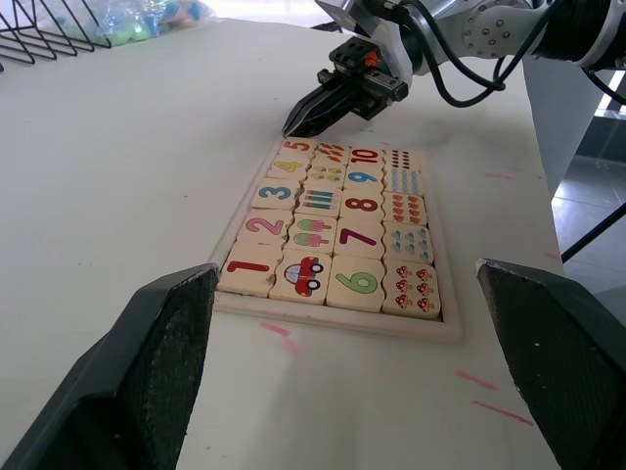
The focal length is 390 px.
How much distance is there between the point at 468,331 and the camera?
0.183m

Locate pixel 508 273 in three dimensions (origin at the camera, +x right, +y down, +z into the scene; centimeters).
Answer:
(4.6, 0.9, 8.9)

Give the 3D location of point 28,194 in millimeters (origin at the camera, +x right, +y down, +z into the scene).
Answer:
(-184, -25, 251)

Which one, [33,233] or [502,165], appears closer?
[33,233]

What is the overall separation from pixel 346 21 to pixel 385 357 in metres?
0.258

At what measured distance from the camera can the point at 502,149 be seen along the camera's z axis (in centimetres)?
34.9

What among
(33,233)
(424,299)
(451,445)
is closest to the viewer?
(451,445)

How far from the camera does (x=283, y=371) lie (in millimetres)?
161

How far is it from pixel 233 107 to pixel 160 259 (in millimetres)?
236

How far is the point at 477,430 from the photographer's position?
146mm

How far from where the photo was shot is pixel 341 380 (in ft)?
0.524

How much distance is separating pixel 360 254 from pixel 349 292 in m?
0.030

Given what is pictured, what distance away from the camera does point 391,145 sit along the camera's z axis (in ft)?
1.134

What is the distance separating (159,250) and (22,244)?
7.6 cm

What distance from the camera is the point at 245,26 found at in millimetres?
727

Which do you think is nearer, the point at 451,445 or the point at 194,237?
the point at 451,445

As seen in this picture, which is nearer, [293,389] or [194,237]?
[293,389]

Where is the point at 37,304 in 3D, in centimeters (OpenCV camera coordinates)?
(-12.8, 3.3, 18.1)

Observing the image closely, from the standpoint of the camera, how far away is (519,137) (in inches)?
14.70

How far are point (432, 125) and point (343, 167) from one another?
0.144m

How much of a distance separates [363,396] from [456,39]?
0.318 m

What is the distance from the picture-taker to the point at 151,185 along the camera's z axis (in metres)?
0.269

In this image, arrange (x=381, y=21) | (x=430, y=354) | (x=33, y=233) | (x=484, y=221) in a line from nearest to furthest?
(x=430, y=354) → (x=33, y=233) → (x=484, y=221) → (x=381, y=21)
